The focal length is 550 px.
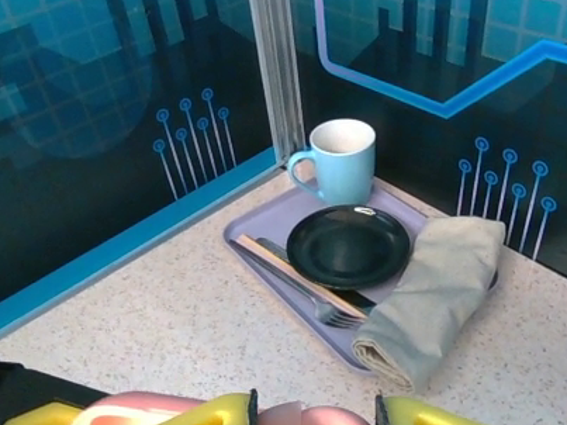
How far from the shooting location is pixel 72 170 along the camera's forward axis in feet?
2.325

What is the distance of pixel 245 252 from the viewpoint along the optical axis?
711mm

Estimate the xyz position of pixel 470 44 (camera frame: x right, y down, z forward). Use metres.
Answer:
(0.200, -0.180, 0.581)

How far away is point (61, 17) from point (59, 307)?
339mm

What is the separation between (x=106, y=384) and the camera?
58.8 centimetres

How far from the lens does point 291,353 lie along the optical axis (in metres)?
0.588

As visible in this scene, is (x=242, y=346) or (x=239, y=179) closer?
(x=242, y=346)

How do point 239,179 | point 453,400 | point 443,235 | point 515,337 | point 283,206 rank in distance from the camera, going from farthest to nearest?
point 239,179 > point 283,206 > point 443,235 > point 515,337 > point 453,400

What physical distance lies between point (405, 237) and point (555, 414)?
25.8 centimetres

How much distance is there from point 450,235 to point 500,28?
0.776 feet

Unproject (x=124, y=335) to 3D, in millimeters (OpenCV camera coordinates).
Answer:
(-181, 141, 636)

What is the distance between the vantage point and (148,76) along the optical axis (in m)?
0.722

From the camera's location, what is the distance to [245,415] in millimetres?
81

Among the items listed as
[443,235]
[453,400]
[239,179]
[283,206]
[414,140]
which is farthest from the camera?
[239,179]

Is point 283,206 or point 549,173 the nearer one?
point 549,173

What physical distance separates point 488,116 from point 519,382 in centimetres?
28.6

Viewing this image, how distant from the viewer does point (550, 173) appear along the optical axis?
57.6cm

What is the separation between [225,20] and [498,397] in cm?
58.0

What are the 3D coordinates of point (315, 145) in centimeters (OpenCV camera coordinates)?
(4.2, -8.6, 71.3)

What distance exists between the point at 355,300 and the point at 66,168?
39.3 centimetres

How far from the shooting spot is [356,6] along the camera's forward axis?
0.682 m

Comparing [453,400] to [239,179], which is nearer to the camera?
[453,400]

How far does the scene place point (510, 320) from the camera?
586 mm
